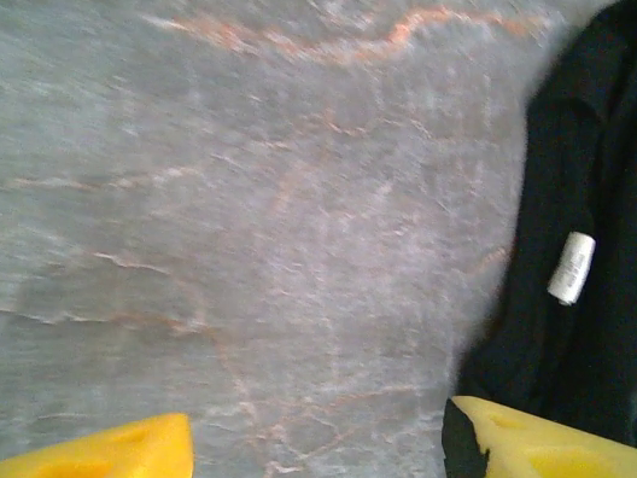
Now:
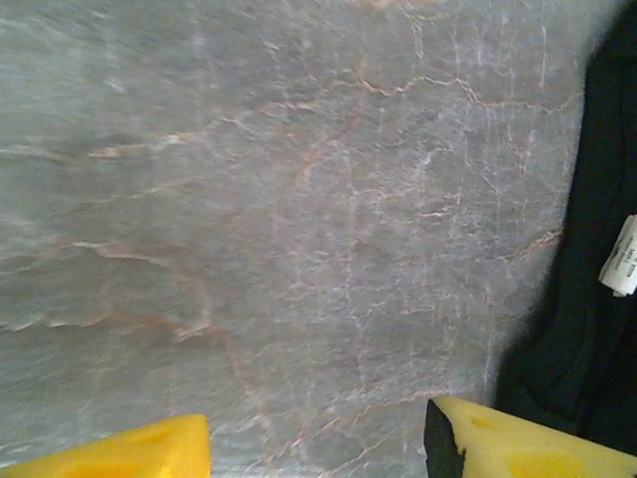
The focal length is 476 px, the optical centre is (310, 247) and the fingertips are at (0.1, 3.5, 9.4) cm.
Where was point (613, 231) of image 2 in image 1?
[557, 247]
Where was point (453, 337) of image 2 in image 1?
[415, 338]
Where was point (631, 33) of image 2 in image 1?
[565, 79]
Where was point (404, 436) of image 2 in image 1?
[373, 425]
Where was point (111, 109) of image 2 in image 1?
[126, 149]
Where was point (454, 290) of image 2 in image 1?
[415, 298]
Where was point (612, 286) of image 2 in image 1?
[557, 295]
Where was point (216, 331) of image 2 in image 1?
[208, 328]
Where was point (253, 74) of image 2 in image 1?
[239, 120]
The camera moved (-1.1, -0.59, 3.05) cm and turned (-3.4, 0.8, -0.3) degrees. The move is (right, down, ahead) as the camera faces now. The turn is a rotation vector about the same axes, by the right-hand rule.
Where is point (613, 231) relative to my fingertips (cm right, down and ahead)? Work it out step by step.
Match in image 1: (557, 247)
Lens distortion: small
Without the rotation = (557, 247) rotated by (3.4, -0.8, 0.3) degrees = (549, 220)
Disparity in x = 549 − 613 = -64 px
Pixels from centre = 549 − 310 = 239 px
Depth = (focal length × move right − pixels from centre × move ahead) / disparity = (476 × (-1.1) − 239 × 3.05) / (-64) = (-523.6 − 728.95) / (-64) = -1252.55 / (-64) = 19.6 cm
Right of the camera ≈ 12.7 cm
Down from the camera ≈ -0.7 cm
Offset = (right, down, depth) − fingertips = (12.7, -0.7, 19.6) − (0.1, 3.5, 9.4) = (12.6, -4.2, 10.2) cm
Would the fingertips close on that exact spot? no
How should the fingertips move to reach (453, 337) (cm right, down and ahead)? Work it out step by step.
Match in image 1: (415, 338)
Lens distortion: small
Without the rotation = (415, 338) rotated by (3.4, -0.8, 0.3) degrees = (407, 309)
Disparity in x = 407 − 453 = -46 px
Pixels from centre = 407 − 310 = 97 px
Depth = (focal length × move right − pixels from centre × move ahead) / disparity = (476 × (-1.1) − 97 × 3.05) / (-46) = (-523.6 − 295.85) / (-46) = -819.45 / (-46) = 17.8 cm
Right of the camera = (x − centre x) × depth / focal length = (453 − 310) × 17.8 / 476 = 5.3 cm
Down from the camera = (y − centre y) × depth / focal length = (337 − 247) × 17.8 / 476 = 3.4 cm
Offset = (right, down, depth) − fingertips = (5.3, 3.4, 17.8) − (0.1, 3.5, 9.4) = (5.2, -0.1, 8.4) cm
Would the fingertips close on that exact spot? no
